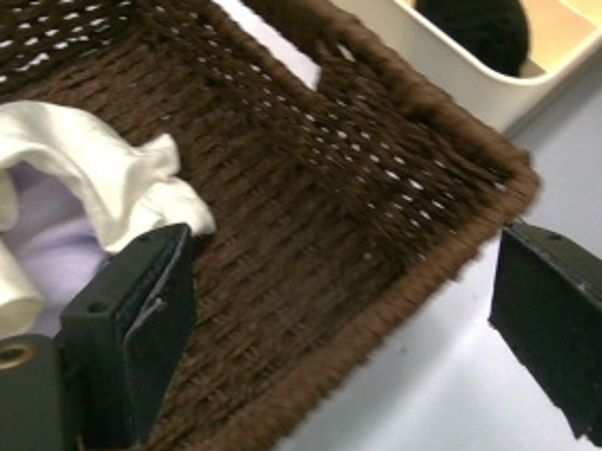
Input: Does the basket wall seen at (400, 105) or the cloth seen at (60, 169) sit farther from the camera?
Output: cloth
Input: Verify: the spot at pixel (592, 5) has smaller depth from the camera than the spot at pixel (209, 349).
Output: no
Input: ok so the spot at pixel (569, 109) and the spot at pixel (373, 213), which one is further away from the camera in this shot
Output: spot at pixel (569, 109)
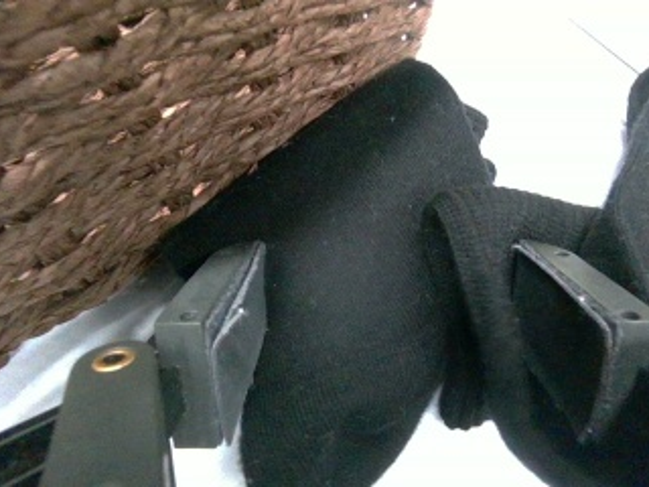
Input: Does the basket seen at (69, 130) or the spot at pixel (540, 197) sit farther from the camera?
Output: spot at pixel (540, 197)
Input: Verify: the spot at pixel (183, 307) has smaller depth from the camera than the spot at pixel (577, 134).
Output: yes
Input: ok so the spot at pixel (362, 356) and the spot at pixel (615, 412), which one is further away from the camera in this shot
Output: spot at pixel (362, 356)
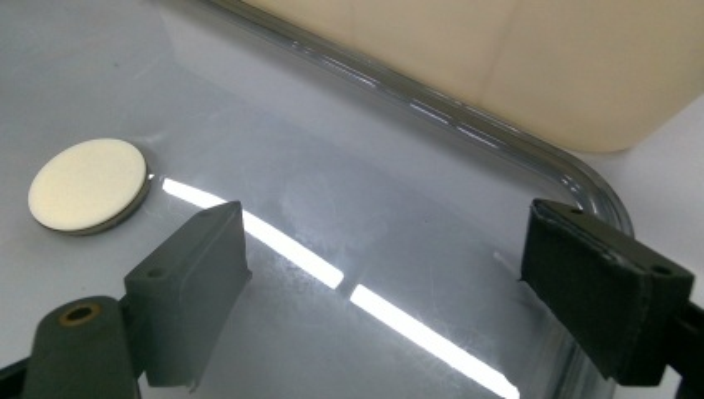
Input: Does the spot at pixel (678, 105) or the tray seen at (465, 132) sit farther from the camera?
Output: tray seen at (465, 132)
Input: Verify: the spot at pixel (676, 315) has smaller depth from the camera than the spot at pixel (105, 256).
Output: yes
Input: ok so the spot at pixel (95, 258) and the spot at pixel (168, 102), which one is further away from the camera in this shot
Output: spot at pixel (168, 102)
